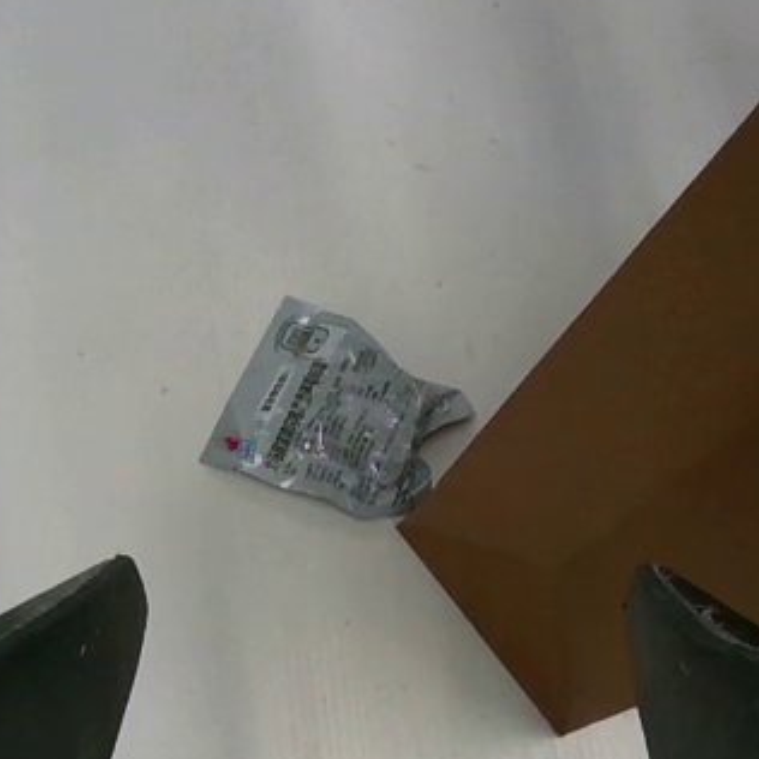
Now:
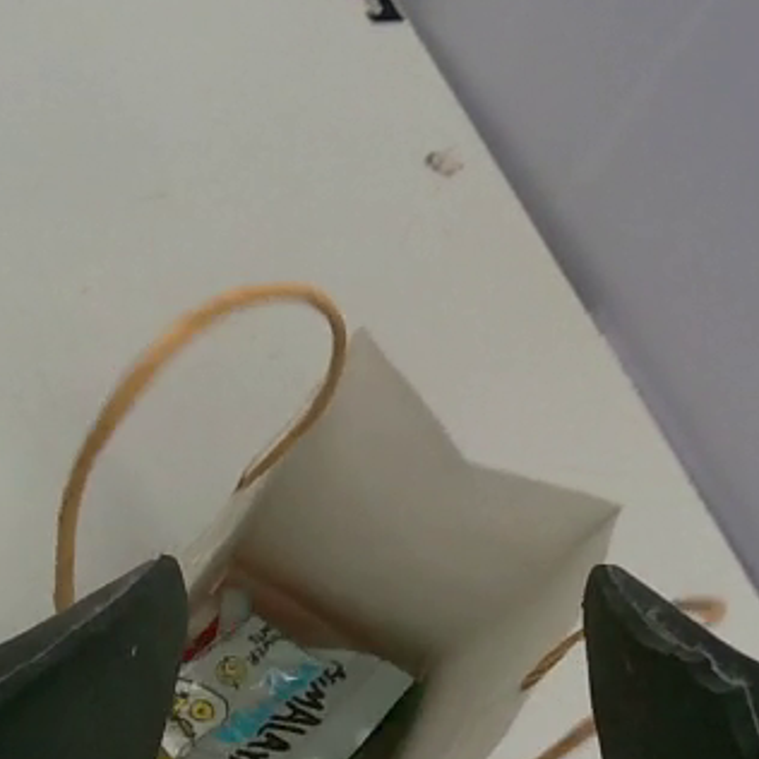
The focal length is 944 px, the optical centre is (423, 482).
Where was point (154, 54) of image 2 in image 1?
out of view
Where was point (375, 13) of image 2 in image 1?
out of view
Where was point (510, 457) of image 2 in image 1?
out of view
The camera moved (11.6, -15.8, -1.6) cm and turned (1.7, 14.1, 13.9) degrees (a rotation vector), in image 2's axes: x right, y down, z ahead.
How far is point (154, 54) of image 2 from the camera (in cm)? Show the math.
Match in image 1: out of view, so can't triangulate
Depth by eye ≈ 68.6 cm
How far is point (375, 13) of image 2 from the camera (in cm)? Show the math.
Match in image 1: out of view, so can't triangulate
Depth by eye ≈ 79.8 cm
